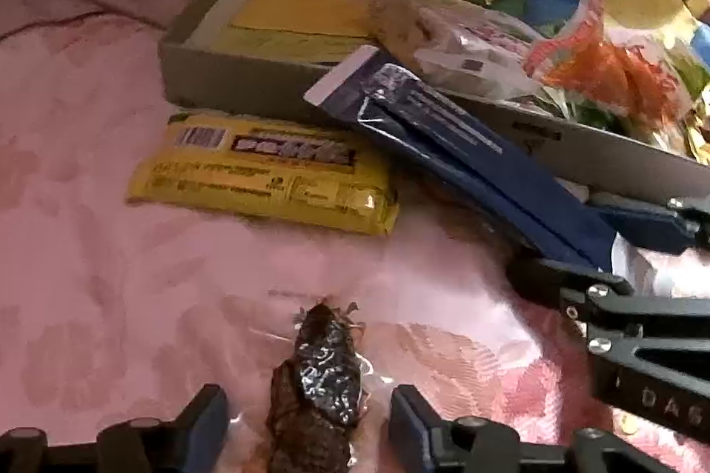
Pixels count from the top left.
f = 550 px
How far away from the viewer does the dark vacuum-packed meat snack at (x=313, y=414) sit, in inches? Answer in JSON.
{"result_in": 5.7}
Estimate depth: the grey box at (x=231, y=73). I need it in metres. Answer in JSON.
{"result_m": 0.251}
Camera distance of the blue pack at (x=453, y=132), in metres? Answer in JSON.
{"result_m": 0.210}
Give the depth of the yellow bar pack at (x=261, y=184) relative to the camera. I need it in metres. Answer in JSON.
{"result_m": 0.213}
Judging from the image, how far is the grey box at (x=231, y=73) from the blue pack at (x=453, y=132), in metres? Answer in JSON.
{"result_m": 0.110}
